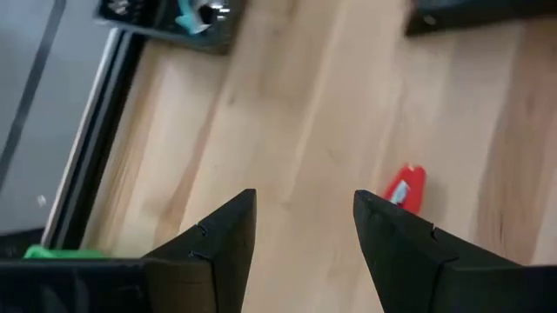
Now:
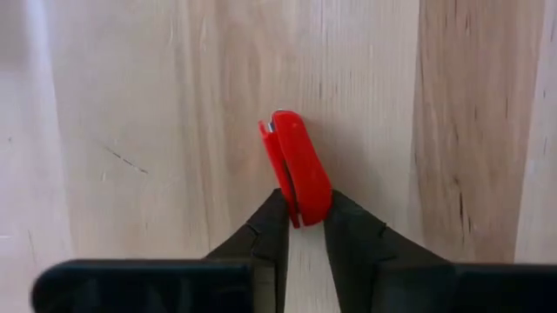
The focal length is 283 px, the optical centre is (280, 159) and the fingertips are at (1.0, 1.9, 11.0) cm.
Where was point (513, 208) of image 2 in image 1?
[532, 238]
